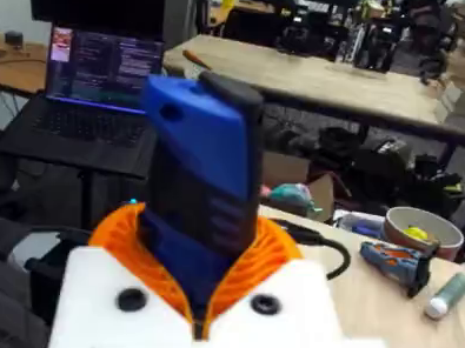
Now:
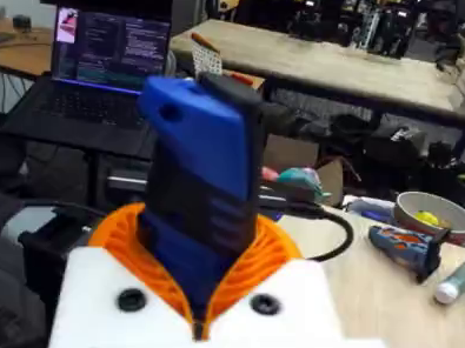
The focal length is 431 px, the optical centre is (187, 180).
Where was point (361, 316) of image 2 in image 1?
[356, 332]
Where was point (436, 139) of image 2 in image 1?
[421, 151]
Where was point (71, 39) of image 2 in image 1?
[65, 58]
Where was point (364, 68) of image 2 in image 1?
[350, 82]
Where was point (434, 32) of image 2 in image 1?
[418, 45]
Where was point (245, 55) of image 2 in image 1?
[235, 70]
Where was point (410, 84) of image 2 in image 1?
[395, 97]
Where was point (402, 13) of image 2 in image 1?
[386, 29]
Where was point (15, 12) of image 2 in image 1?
[7, 28]
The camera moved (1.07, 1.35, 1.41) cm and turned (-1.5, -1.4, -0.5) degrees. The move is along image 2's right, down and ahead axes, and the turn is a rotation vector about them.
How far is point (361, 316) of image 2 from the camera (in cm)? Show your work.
In image 1: (356, 332)
Lens distortion: small
With the camera's turn undone = (356, 332) rotated by (1.5, 1.4, 0.5) degrees = (365, 322)
Disparity in y = 322 - 316 = 6 px, too small to triangulate
Depth ~ 61.2 cm
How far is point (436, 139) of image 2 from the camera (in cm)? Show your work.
In image 1: (421, 151)
Lens distortion: small
With the camera's turn undone = (421, 151) rotated by (1.5, 1.4, 0.5) degrees = (436, 141)
Disparity in y = 141 - 139 = 2 px, too small to triangulate
Depth ~ 326.3 cm
